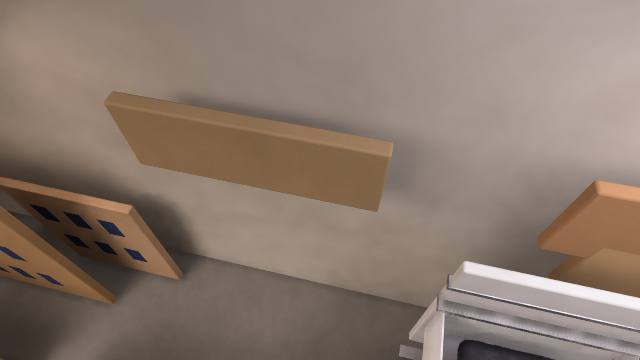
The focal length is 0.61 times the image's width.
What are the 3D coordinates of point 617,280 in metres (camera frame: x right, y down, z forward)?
(1.032, 0.349, 1.377)

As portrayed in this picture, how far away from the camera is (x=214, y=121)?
1.183m

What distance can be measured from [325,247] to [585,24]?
1582 mm

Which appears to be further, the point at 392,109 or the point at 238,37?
the point at 392,109

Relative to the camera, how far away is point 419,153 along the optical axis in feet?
4.541

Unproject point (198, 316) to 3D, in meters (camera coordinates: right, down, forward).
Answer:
(-0.773, 0.868, 2.524)

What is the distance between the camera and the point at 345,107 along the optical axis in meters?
1.287

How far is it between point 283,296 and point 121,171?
4.131ft

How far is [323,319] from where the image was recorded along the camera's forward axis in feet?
8.264

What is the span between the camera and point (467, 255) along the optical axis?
189.0 centimetres

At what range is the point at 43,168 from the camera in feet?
7.231

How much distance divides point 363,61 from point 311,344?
188.5 cm

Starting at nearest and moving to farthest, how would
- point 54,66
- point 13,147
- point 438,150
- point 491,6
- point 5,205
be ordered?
point 491,6, point 438,150, point 54,66, point 13,147, point 5,205

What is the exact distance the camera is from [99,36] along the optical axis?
1.285 metres

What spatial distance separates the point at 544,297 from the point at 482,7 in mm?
841

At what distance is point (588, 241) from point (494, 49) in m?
0.691

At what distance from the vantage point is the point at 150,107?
3.981ft

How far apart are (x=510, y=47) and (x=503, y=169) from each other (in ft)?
1.610

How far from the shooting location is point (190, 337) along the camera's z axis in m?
2.452

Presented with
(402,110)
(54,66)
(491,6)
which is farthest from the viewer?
(54,66)

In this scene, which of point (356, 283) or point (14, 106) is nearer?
point (14, 106)

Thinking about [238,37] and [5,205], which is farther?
[5,205]

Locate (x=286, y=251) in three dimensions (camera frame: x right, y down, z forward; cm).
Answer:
(-19.9, 42.5, 235.6)
